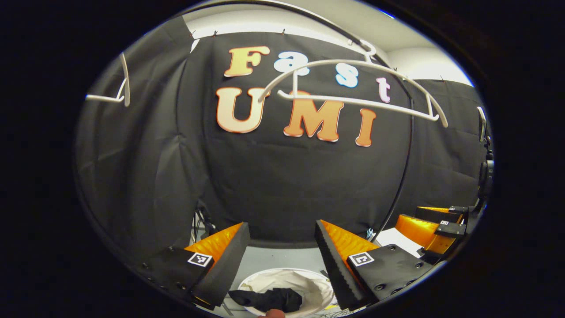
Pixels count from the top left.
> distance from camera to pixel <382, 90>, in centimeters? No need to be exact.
73 cm.
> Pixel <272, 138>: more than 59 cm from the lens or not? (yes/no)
Yes.
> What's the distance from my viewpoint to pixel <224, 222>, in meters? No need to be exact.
0.97 m.
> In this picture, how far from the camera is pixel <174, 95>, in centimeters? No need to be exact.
58 cm.
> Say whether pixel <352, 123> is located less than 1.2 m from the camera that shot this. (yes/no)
Yes.
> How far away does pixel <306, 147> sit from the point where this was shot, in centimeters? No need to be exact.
81 cm.
